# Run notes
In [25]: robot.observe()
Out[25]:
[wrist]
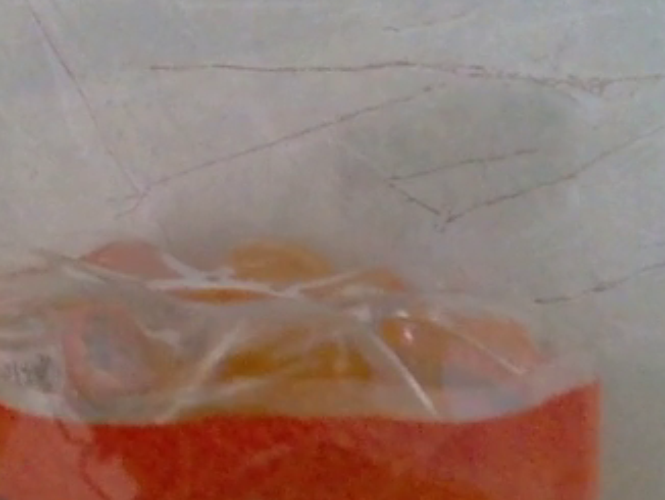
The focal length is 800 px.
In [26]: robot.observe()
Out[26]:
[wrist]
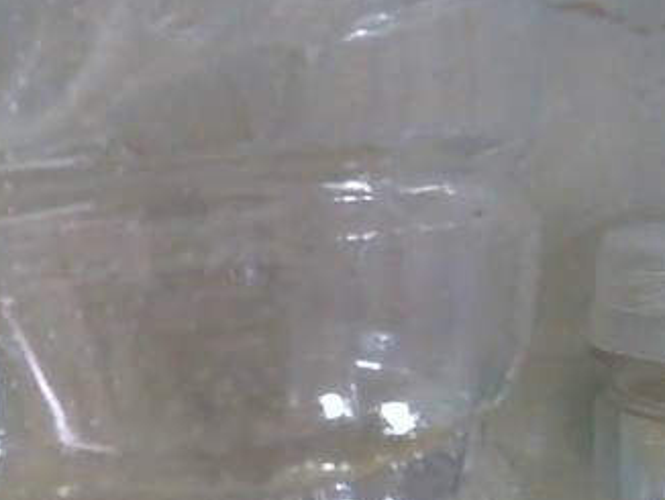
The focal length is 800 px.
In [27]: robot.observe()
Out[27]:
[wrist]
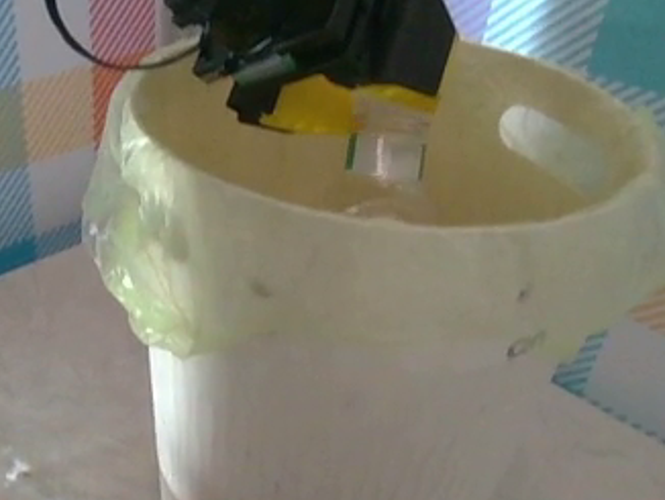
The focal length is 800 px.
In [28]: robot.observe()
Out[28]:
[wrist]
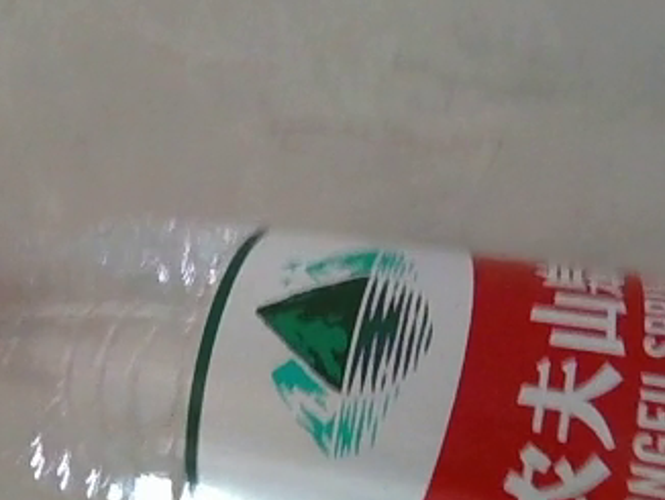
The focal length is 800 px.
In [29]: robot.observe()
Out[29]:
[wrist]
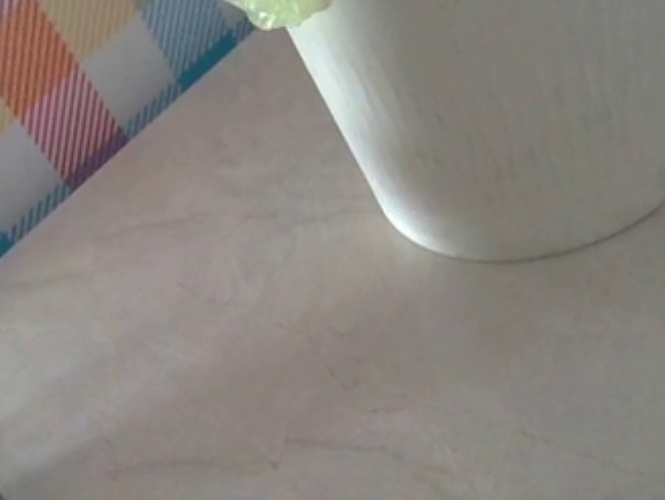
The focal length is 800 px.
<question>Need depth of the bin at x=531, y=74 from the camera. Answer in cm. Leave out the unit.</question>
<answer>42.8</answer>
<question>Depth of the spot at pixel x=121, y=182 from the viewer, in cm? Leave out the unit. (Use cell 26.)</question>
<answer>14.4</answer>
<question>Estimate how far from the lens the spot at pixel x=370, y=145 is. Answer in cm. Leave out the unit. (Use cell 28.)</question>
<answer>19.7</answer>
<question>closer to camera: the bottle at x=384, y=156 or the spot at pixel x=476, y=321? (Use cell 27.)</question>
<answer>spot at pixel x=476, y=321</answer>
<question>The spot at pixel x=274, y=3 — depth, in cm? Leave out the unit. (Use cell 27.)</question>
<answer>35.3</answer>
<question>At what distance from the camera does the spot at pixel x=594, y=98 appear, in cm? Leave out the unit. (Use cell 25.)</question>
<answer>10.1</answer>
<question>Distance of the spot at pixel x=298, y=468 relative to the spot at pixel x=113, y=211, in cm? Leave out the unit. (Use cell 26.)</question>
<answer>5.8</answer>
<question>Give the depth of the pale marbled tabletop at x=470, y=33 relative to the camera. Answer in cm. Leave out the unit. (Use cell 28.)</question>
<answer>19.7</answer>
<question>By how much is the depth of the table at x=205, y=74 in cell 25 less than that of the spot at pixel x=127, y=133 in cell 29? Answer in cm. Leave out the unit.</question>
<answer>78.4</answer>
